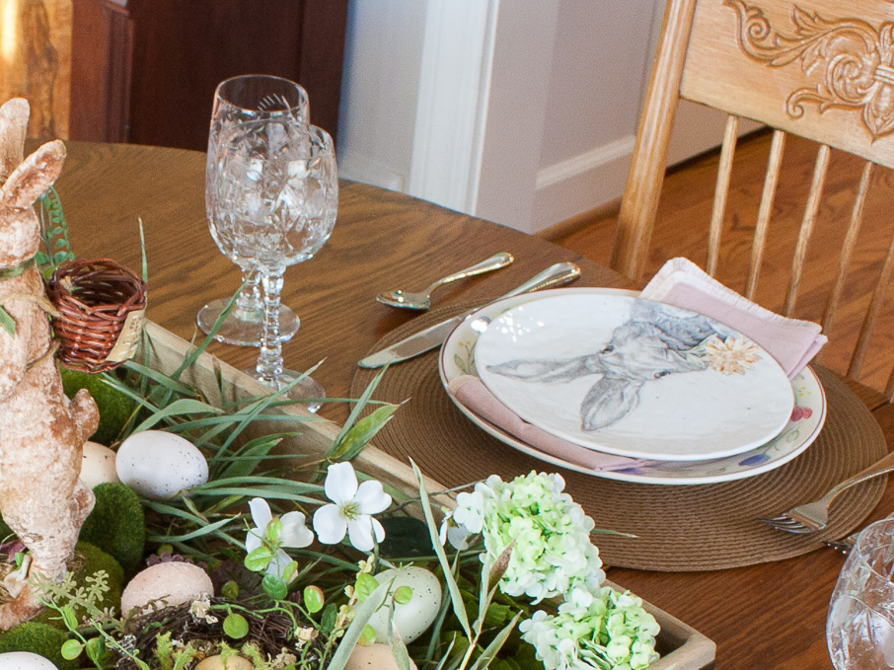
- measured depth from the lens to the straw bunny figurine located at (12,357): 155.3 centimeters.
